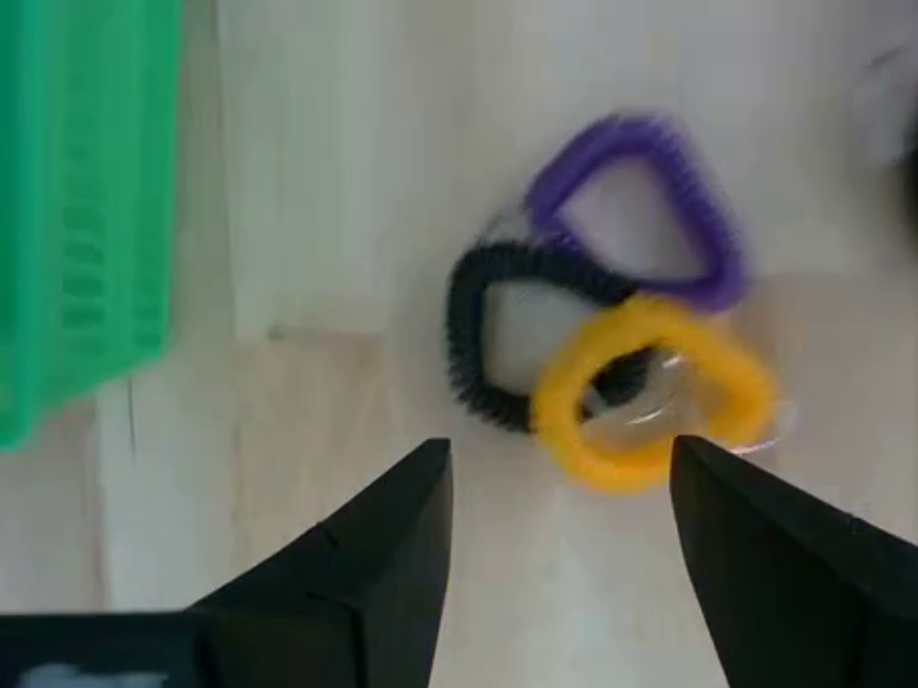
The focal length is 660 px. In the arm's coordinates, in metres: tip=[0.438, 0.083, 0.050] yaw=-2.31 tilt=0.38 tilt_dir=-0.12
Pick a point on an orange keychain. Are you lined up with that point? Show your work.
Orange keychain: pixel (648, 395)
Spot straight below the gripper: (606, 423)
Gap right in the picture ≈ 0.010 m
Gap up in the picture ≈ 0.007 m
Picture right, in the arm's axes = (cos(yaw), sin(yaw)) = (cos(-2.31), sin(-2.31)) = (-0.674, -0.739)
Picture up, in the arm's axes = (-sin(yaw), cos(yaw)) = (0.739, -0.674)
Move = gap right * picture right + gap up * picture up = 0.010 * (-0.674, -0.739) + 0.007 * (0.739, -0.674) = (-0.002, -0.012) m
Target = tip + move = (0.438, 0.083) + (-0.002, -0.012) = (0.436, 0.071) m
Length of the move = sqrt((-0.002)^2 + (-0.012)^2) = 0.012 m
Lined up (within 0.02 m)? 0.012 < 0.02, so yes
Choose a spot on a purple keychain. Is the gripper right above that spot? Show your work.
Purple keychain: pixel (637, 203)
Spot straight below the gripper: (606, 423)
Gap right in the picture ≈ 0.007 m
Gap up in the picture ≈ 0.053 m
Picture right, in the arm's axes = (cos(yaw), sin(yaw)) = (cos(-2.31), sin(-2.31)) = (-0.674, -0.739)
Picture up, in the arm's axes = (-sin(yaw), cos(yaw)) = (0.739, -0.674)
Move = gap right * picture right + gap up * picture up = 0.007 * (-0.674, -0.739) + 0.053 * (0.739, -0.674) = (0.034, -0.041) m
Target = tip + move = (0.438, 0.083) + (0.034, -0.041) = (0.472, 0.042) m
Length of the move = sqrt(0.034^2 + (-0.041)^2) = 0.053 m
Lined up (within 0.02 m)? 0.053 >= 0.02, so no
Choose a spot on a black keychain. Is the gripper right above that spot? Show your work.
Black keychain: pixel (474, 332)
Spot straight below the gripper: (606, 423)
Gap right in the picture ≈ -0.032 m
Gap up in the picture ≈ 0.022 m
Picture right, in the arm's axes = (cos(yaw), sin(yaw)) = (cos(-2.31), sin(-2.31)) = (-0.674, -0.739)
Picture up, in the arm's axes = (-sin(yaw), cos(yaw)) = (0.739, -0.674)
Move = gap right * picture right + gap up * picture up = -0.032 * (-0.674, -0.739) + 0.022 * (0.739, -0.674) = (0.038, 0.009) m
Target = tip + move = (0.438, 0.083) + (0.038, 0.009) = (0.476, 0.092) m
Length of the move = sqrt(0.038^2 + 0.009^2) = 0.039 m
Lined up (within 0.02 m)? 0.039 >= 0.02, so no
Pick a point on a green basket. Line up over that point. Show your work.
Green basket: pixel (23, 203)
Spot straight below the gripper: (606, 423)
Gap right in the picture ≈ -0.108 m
Gap up in the picture ≈ 0.047 m
Picture right, in the arm's axes = (cos(yaw), sin(yaw)) = (cos(-2.31), sin(-2.31)) = (-0.674, -0.739)
Picture up, in the arm's axes = (-sin(yaw), cos(yaw)) = (0.739, -0.674)
Move = gap right * picture right + gap up * picture up = -0.108 * (-0.674, -0.739) + 0.047 * (0.739, -0.674) = (0.108, 0.048) m
Target = tip + move = (0.438, 0.083) + (0.108, 0.048) = (0.546, 0.131) m
Length of the move = sqrt(0.108^2 + 0.048^2) = 0.118 m
Lined up before the move (within 0.02 m)? 0.118 >= 0.02, so no
